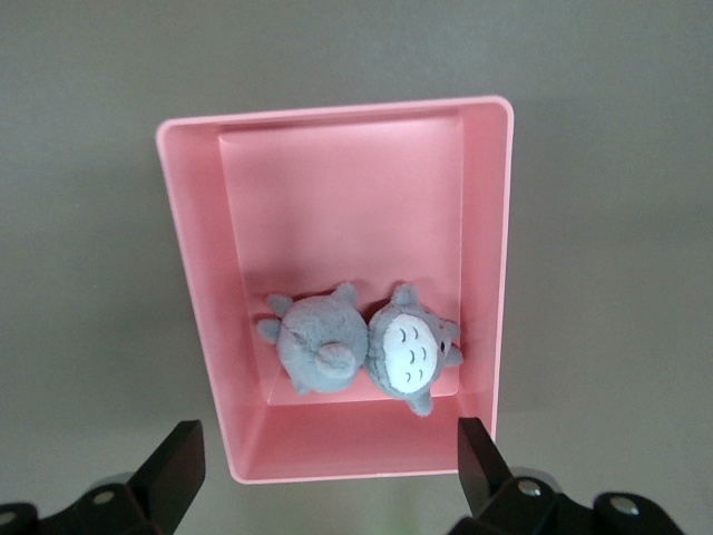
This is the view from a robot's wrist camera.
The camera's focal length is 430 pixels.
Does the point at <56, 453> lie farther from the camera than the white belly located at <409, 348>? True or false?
true
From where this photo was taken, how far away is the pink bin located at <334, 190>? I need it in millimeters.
The depth is 399 mm.
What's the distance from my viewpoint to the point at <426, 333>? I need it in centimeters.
38.9 cm.
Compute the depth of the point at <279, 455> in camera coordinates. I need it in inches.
Roughly 16.6 in from the viewpoint.
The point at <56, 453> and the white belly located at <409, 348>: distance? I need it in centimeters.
roughly 45.3 cm
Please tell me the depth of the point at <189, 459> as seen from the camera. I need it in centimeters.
Maybe 13.7 cm.
